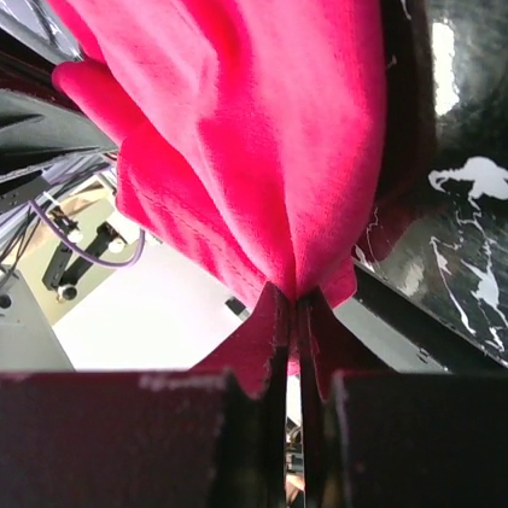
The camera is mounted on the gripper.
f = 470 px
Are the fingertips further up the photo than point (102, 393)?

yes

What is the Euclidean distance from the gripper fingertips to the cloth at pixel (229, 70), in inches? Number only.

2.8

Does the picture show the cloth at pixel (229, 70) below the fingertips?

no

